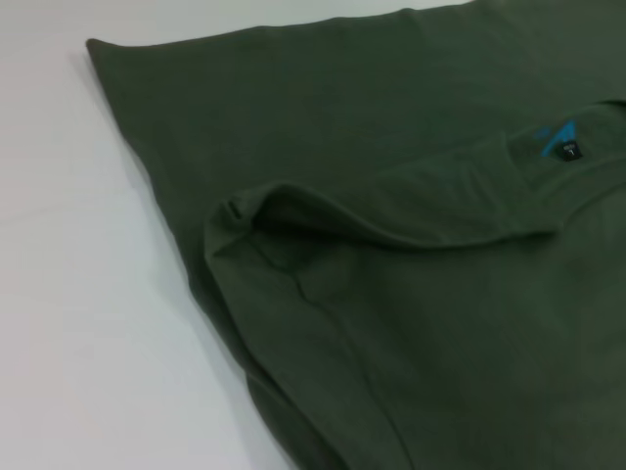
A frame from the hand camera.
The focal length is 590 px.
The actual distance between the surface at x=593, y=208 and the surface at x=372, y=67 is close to 7.6 inches.
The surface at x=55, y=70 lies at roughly 16.5 inches from the camera.
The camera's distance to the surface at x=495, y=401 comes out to 10.5 inches.
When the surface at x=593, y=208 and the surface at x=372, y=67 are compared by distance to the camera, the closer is the surface at x=593, y=208.
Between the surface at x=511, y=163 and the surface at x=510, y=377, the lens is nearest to the surface at x=510, y=377.
